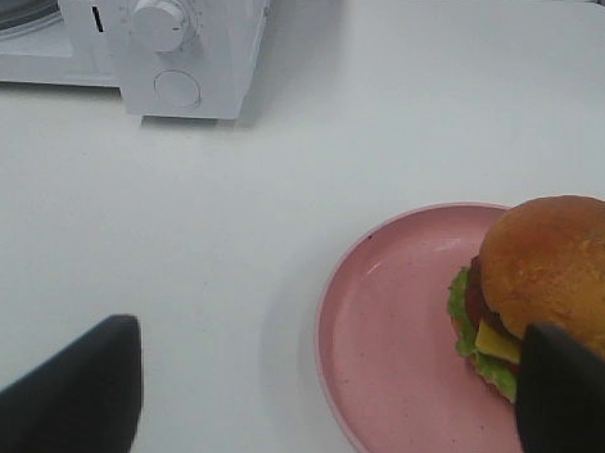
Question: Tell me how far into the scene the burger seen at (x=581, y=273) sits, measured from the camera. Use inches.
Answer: 11.9 in.

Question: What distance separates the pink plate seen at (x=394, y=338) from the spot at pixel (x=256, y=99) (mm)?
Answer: Approximately 252 mm.

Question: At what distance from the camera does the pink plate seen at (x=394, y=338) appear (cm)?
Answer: That's 38.4 cm.

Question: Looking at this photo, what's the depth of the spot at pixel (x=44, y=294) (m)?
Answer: 0.419 m, roughly.

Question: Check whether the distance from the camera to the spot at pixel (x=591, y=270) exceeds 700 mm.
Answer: Nope

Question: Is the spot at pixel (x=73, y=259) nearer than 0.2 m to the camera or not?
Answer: Nope

